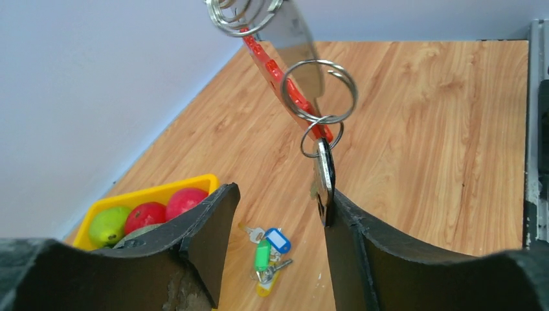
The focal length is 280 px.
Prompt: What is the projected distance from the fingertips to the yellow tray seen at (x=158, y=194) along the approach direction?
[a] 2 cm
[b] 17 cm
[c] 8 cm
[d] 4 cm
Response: [b] 17 cm

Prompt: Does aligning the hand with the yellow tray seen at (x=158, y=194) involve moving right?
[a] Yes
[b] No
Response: [b] No

